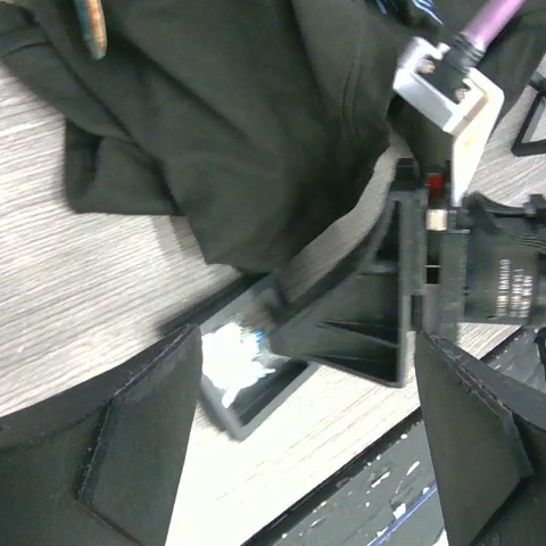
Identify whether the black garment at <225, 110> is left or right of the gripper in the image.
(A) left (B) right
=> (A) left
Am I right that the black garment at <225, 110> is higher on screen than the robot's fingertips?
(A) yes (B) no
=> (A) yes
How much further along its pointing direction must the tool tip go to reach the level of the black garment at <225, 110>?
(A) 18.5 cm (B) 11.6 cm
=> (B) 11.6 cm
